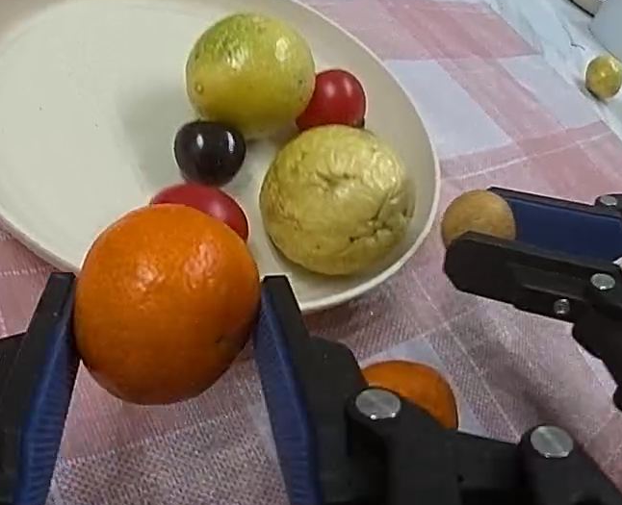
Operator: How far is point (557,21) from where the picture was taken (centimeters)? A rough figure will do.
Robot: 103 cm
Operator: Estimate the camera's range to point (93,100). Answer in centimeters. A rough figure will do.
Robot: 26 cm
Operator: Which is at a greater distance from the camera, point (516,78) or point (280,1)?
Robot: point (516,78)
Operator: Is it the case that point (16,83) is closer to the camera than point (582,147)? (yes/no)
Robot: yes
Operator: Can you measure point (582,147) to point (93,100) (centimeters)? A rough figure will do.
Robot: 38 cm
Operator: Tell me how far into the scene point (284,186) sits, measured from the camera. Answer in centimeters. A rough figure will do.
Robot: 22 cm
